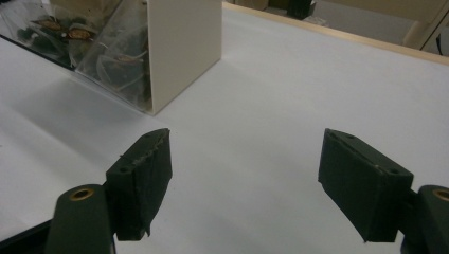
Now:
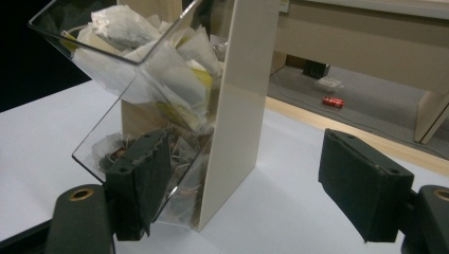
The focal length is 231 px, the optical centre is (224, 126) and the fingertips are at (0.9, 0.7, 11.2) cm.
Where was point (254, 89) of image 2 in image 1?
out of view
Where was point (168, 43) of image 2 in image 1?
out of view
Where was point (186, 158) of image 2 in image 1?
[120, 27]
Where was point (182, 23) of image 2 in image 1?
out of view
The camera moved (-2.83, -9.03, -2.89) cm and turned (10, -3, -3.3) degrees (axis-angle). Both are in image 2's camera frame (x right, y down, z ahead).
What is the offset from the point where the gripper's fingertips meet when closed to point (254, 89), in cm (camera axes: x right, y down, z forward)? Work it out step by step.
Same point in image 1: out of view, so can't triangulate
Depth ≈ 22.7 cm
Right of the camera = (x - centre x) × depth / focal length = (254 - 224) × 22.7 / 231 = 2.9 cm
Down from the camera = (y - centre y) × depth / focal length = (89 - 126) × 22.7 / 231 = -3.6 cm
From the fingertips = (right, down, depth) - fingertips = (2.9, -3.6, 22.7) - (0.9, 0.7, 11.2) = (2.0, -4.3, 11.5) cm
Between the fingers? no
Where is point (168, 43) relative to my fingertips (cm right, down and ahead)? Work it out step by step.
Same point in image 1: out of view, so can't triangulate
Depth ≈ 12.1 cm
Right of the camera = (x - centre x) × depth / focal length = (168 - 224) × 12.1 / 231 = -2.9 cm
Down from the camera = (y - centre y) × depth / focal length = (43 - 126) × 12.1 / 231 = -4.3 cm
From the fingertips = (right, down, depth) - fingertips = (-2.9, -4.3, 12.1) - (0.9, 0.7, 11.2) = (-3.8, -5.0, 0.9) cm
Between the fingers? no
